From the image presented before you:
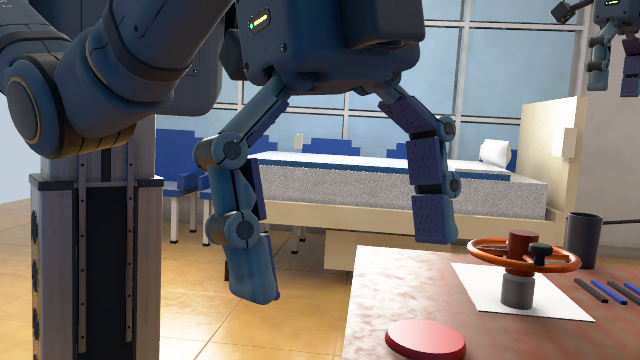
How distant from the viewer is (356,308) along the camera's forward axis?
0.823 meters

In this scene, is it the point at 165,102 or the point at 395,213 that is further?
the point at 395,213

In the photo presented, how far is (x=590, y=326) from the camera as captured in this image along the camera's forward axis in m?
0.802

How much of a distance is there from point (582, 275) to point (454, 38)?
349.5 cm

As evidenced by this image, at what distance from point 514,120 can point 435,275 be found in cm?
358.8

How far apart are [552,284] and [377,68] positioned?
0.964 meters

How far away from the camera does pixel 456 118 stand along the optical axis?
426.8 cm

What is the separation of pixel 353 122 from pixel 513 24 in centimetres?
164.0

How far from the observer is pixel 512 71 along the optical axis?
13.711ft

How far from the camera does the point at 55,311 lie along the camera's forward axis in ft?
2.573

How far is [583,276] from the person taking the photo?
3.584 ft

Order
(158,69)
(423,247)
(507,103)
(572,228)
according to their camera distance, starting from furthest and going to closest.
(507,103) → (423,247) → (572,228) → (158,69)

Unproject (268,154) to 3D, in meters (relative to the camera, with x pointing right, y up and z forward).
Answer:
(-0.378, 0.187, 3.436)

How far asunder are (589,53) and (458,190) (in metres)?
4.630

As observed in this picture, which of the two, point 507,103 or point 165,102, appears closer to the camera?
point 165,102

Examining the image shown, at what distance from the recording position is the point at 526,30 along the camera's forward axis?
4164 millimetres

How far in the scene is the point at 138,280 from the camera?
86.5 centimetres

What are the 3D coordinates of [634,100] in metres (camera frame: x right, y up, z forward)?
(2.770, 0.700, 4.127)

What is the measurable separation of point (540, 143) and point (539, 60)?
130.3cm

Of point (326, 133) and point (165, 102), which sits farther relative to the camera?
point (326, 133)

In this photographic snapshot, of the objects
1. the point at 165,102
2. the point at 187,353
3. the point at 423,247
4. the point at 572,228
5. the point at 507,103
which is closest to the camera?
the point at 165,102

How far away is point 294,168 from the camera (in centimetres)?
297.2

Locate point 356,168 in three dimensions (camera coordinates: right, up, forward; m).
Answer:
(0.229, 0.072, 2.938)
